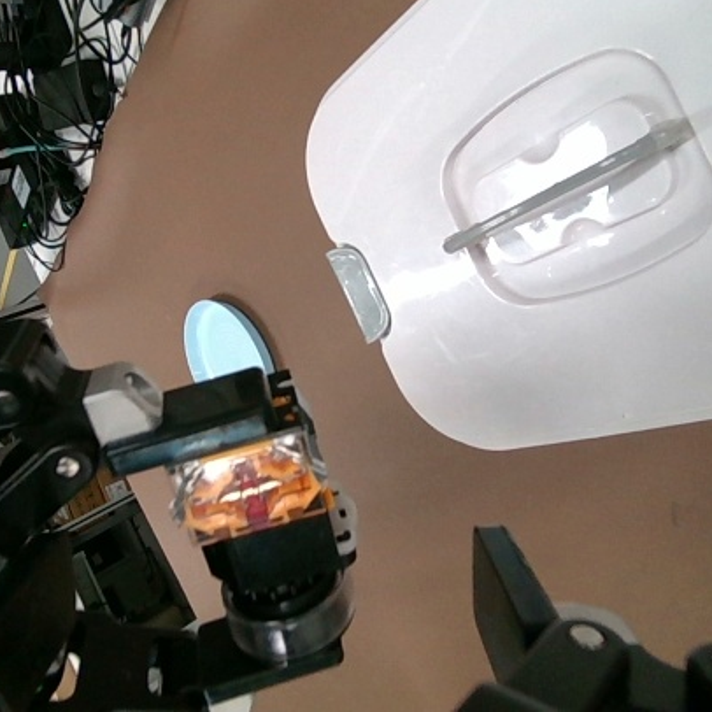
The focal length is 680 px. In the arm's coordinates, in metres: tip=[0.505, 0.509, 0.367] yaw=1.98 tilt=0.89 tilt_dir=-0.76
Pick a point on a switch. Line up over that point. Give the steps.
Switch: at (255, 500)
Going straight down, the gripper lands at: (330, 504)
Gap right in the picture: about -0.014 m
Gap up in the picture: about 0.000 m
Picture right, in the arm's axes = (cos(yaw), sin(yaw)) = (cos(1.98), sin(1.98)) = (-0.398, 0.917)
Picture up, in the arm's axes = (-sin(yaw), cos(yaw)) = (-0.917, -0.398)
Move = gap right * picture right + gap up * picture up = -0.014 * (-0.398, 0.917) + 0.000 * (-0.917, -0.398) = (0.006, -0.013) m
Target = tip + move = (0.505, 0.509) + (0.006, -0.013) = (0.511, 0.496) m
Length of the move = sqrt(0.006^2 + (-0.013)^2) = 0.014 m
Lined up before moving (within 0.02 m)? 0.014 < 0.02, so yes
